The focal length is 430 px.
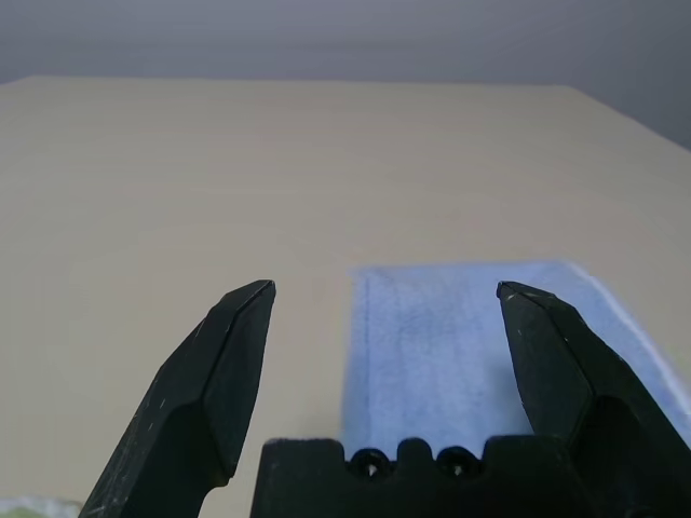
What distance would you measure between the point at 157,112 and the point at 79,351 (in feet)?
1.72

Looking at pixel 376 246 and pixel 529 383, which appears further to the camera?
pixel 376 246

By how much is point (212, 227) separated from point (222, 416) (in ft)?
0.98

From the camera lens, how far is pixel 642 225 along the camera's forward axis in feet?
1.19

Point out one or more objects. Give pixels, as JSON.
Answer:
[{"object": "folded light blue cloth", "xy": [465, 344]}]

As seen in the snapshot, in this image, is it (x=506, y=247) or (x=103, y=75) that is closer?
(x=506, y=247)

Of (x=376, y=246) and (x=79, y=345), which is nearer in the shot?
(x=79, y=345)

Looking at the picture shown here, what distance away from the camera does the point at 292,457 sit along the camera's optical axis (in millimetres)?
61

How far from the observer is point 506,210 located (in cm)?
38.4

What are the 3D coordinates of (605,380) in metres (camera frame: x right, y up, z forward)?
(0.048, -0.022, 0.077)

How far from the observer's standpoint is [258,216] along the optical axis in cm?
38.0

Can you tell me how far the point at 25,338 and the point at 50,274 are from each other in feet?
0.23

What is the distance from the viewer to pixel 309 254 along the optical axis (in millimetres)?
327

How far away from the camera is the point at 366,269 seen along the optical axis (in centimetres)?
31.0

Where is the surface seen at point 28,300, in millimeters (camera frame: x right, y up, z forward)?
(-198, -26, 266)

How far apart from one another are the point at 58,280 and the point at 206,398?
27.2cm

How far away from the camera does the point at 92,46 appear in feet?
2.51

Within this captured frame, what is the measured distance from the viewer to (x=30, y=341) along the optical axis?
0.770 feet
